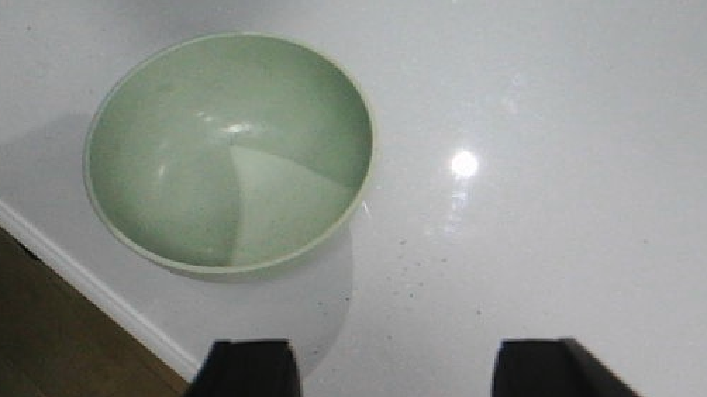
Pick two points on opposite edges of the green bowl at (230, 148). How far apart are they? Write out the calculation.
True span ≈ 12.9 cm
Opposite edges: (85, 153), (372, 153)
Span in pixels = 372 - 85 = 287 px
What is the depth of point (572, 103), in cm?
41.4
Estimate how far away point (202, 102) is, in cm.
36.8
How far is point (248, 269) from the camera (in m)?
0.295
